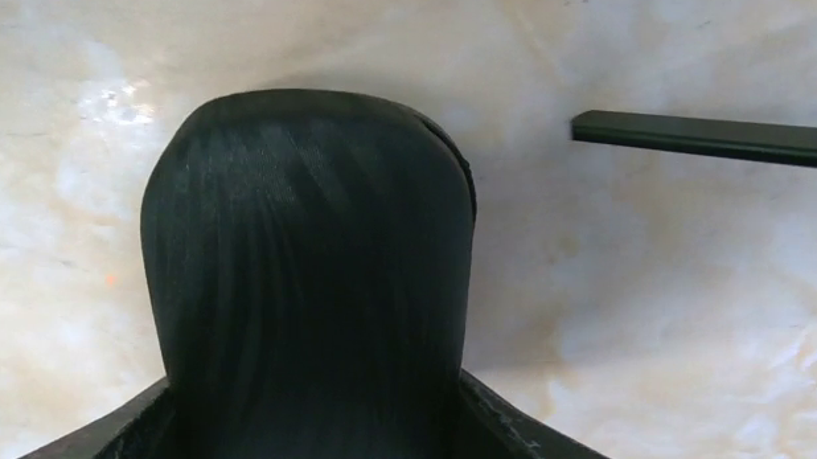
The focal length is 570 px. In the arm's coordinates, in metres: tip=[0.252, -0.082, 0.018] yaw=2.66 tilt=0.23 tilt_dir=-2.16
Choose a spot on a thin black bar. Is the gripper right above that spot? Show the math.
Thin black bar: pixel (733, 140)
Spot straight below the gripper: (319, 380)
Offset right in the picture ≈ 0.067 m
Offset up in the picture ≈ 0.072 m
Picture right, in the arm's axes = (cos(yaw), sin(yaw)) = (cos(2.66), sin(2.66)) = (-0.886, 0.463)
Picture up, in the arm's axes = (-sin(yaw), cos(yaw)) = (-0.463, -0.886)
Move = offset right · picture right + offset up · picture up = 0.067 · (-0.886, 0.463) + 0.072 · (-0.463, -0.886) = (-0.093, -0.033) m
Goal = tip + move = (0.252, -0.082) + (-0.093, -0.033) = (0.159, -0.115) m
Distance to move = √((-0.093)² + (-0.033)²) = 0.099 m
Lined up (within 0.02 m)? 0.099 ≥ 0.02, so no
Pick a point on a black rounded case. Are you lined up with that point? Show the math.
Black rounded case: pixel (310, 311)
Spot straight below the gripper: (319, 380)
Offset right in the picture ≈ -0.002 m
Offset up in the picture ≈ 0.040 m
Picture right, in the arm's axes = (cos(yaw), sin(yaw)) = (cos(2.66), sin(2.66)) = (-0.886, 0.463)
Picture up, in the arm's axes = (-sin(yaw), cos(yaw)) = (-0.463, -0.886)
Move = offset right · picture right + offset up · picture up = -0.002 · (-0.886, 0.463) + 0.040 · (-0.463, -0.886) = (-0.017, -0.036) m
Goal = tip + move = (0.252, -0.082) + (-0.017, -0.036) = (0.235, -0.118) m
Distance to move = √((-0.017)² + (-0.036)²) = 0.040 m
Lined up (within 0.02 m)? 0.040 ≥ 0.02, so no
